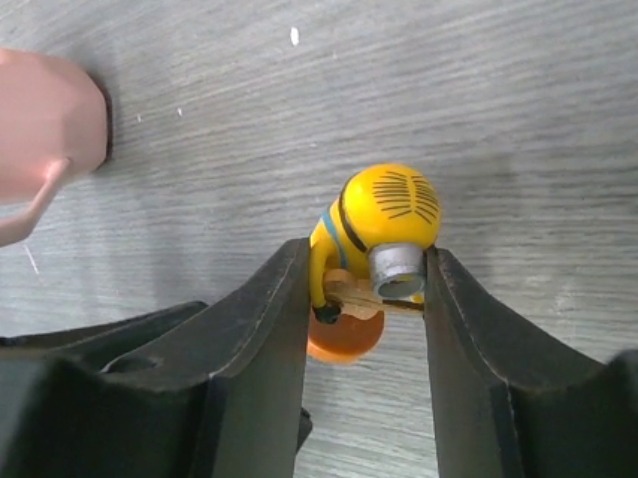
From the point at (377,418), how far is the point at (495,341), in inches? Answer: It's about 5.9 inches.
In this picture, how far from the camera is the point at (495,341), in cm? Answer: 8.5 centimeters from the camera.
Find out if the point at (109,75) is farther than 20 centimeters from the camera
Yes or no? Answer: yes
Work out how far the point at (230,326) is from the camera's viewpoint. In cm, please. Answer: The depth is 9.5 centimeters.
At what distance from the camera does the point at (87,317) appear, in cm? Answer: It's 37.0 centimeters away.
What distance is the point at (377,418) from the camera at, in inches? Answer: The camera is 8.9 inches from the point at (377,418).
